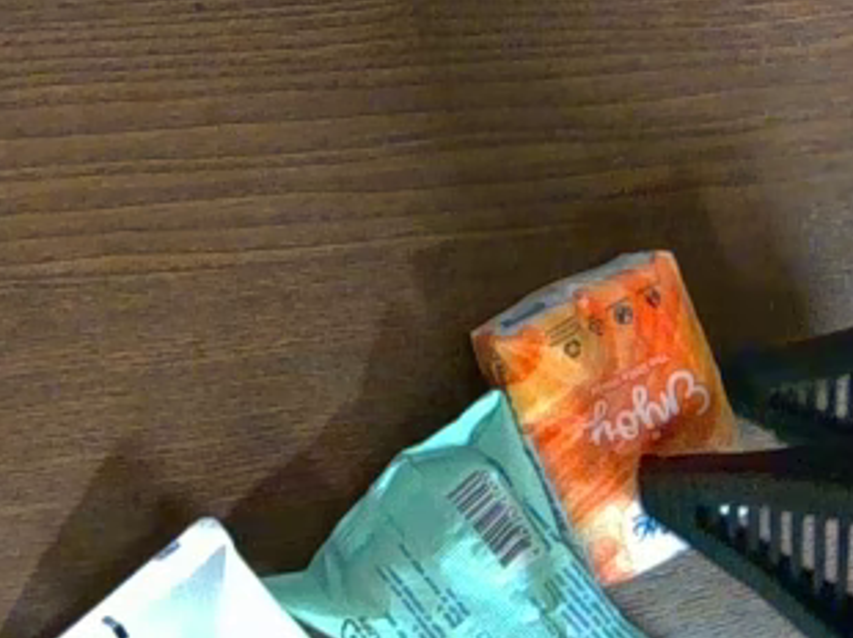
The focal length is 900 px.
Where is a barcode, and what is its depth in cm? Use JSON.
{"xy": [474, 496], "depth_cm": 22.0}
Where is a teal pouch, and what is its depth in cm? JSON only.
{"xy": [444, 584], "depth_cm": 21.5}
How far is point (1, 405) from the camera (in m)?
0.226
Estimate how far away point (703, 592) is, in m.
0.263
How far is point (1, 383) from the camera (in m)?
0.225
